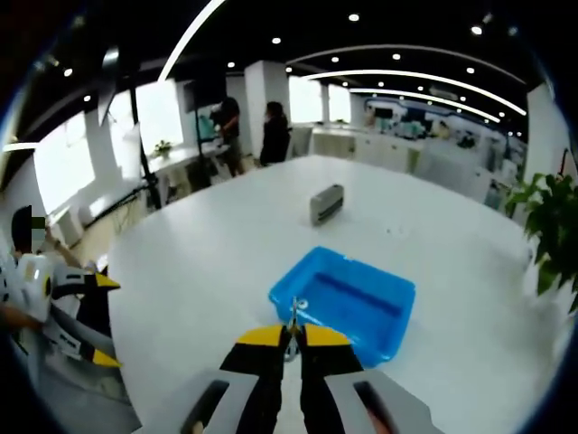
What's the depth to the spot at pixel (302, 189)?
64.1 centimeters
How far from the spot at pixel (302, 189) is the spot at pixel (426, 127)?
545.5 centimeters
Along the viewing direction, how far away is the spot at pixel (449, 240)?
35.9 centimeters
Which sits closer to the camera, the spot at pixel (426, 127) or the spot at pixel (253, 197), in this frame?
the spot at pixel (253, 197)
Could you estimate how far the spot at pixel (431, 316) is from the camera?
21.7 centimeters
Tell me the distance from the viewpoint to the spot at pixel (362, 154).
242.6 centimeters
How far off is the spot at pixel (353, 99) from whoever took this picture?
497.4 centimeters
